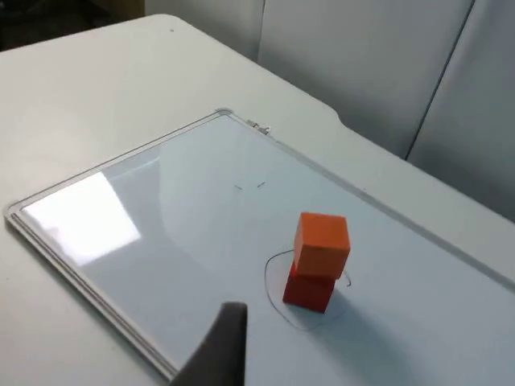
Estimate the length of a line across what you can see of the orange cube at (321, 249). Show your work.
Real size: about 6.4 cm
Endpoints: (319, 276), (325, 215)
Apparent size = sqrt((325 - 319)^2 + (276 - 215)^2) = 61 px
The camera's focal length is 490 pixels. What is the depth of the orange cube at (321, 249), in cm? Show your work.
Depth = focal length * real size / apparent size = 490 * 6.4 / 61 = 51.4 cm
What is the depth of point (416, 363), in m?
0.52
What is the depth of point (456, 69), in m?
0.75
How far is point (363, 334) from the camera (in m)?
0.54
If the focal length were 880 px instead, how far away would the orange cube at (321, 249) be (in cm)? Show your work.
Depth = focal length * real size / apparent size = 880 * 6.4 / 61 = 92.3 cm
